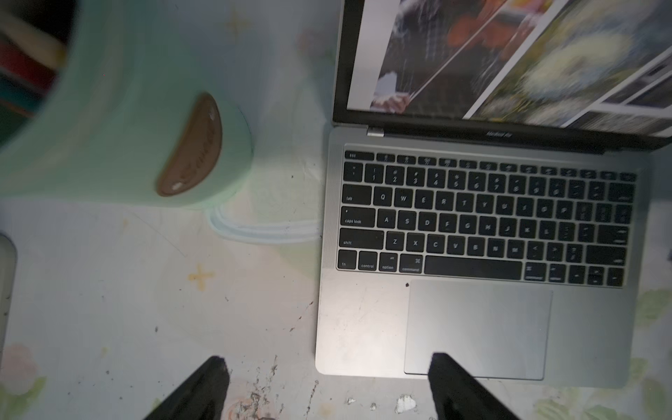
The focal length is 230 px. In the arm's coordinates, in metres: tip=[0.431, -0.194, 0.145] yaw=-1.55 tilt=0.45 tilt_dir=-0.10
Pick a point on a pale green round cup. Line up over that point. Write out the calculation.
Pale green round cup: pixel (126, 127)
Spot straight below the gripper: (321, 279)
Error right in the image ≈ -0.072 m
Error up in the image ≈ 0.084 m
Image right, in the arm's axes = (cos(yaw), sin(yaw)) = (cos(-1.55), sin(-1.55)) = (0.021, -1.000)
Image up, in the arm's axes = (-sin(yaw), cos(yaw)) = (1.000, 0.021)
Move = error right × image right + error up × image up = -0.072 × (0.021, -1.000) + 0.084 × (1.000, 0.021) = (0.082, 0.074) m
Goal = tip + move = (0.431, -0.194) + (0.082, 0.074) = (0.513, -0.120) m
Distance to move = √(0.082² + 0.074²) = 0.110 m
Lined up to begin with (within 0.02 m)? 0.110 ≥ 0.02, so no
